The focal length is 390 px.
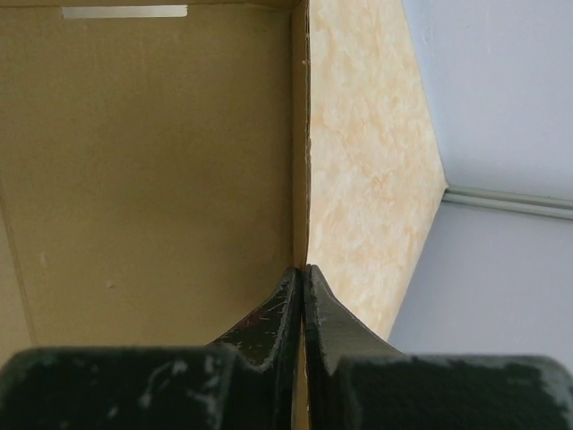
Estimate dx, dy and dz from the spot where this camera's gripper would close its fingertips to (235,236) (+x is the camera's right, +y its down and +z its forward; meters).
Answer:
(-0.027, -0.013, 0.015)

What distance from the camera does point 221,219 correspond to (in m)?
0.162

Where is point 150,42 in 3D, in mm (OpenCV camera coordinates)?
(-50, -64, 147)

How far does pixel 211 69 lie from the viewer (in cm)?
14.8

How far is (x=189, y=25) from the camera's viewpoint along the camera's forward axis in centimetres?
14.4

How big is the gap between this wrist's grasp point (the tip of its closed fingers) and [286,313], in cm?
5.4

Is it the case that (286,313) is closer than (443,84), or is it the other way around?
(286,313)

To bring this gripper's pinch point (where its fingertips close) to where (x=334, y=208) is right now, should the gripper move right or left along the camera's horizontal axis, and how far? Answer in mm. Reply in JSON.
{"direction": "right", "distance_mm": 45}

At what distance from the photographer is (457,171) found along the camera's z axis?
691 mm

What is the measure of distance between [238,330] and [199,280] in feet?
0.286

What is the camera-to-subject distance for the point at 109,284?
167mm

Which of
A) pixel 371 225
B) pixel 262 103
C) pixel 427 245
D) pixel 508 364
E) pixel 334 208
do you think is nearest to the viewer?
pixel 508 364

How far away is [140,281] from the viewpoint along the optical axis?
0.550 feet

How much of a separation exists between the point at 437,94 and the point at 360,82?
0.215 meters

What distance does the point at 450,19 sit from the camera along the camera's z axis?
18.06 inches

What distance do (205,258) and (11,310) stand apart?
0.078 m

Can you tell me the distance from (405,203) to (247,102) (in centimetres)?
45.3

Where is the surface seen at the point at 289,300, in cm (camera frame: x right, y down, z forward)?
(0.1, 2.3, 10.4)

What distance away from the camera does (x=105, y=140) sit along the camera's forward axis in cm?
15.7

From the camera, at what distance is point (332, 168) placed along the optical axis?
15.54 inches

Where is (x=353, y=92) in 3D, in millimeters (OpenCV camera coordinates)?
(70, -127, 400)

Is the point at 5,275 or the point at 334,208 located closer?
the point at 5,275

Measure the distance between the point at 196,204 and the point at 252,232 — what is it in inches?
1.00

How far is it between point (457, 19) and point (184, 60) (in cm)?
43.2

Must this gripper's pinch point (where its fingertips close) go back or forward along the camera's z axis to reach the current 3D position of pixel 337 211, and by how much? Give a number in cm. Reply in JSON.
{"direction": "forward", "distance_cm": 26.6}

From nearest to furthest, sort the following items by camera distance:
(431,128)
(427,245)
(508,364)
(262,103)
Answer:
(508,364), (262,103), (431,128), (427,245)

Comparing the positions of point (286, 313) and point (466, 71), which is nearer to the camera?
point (286, 313)
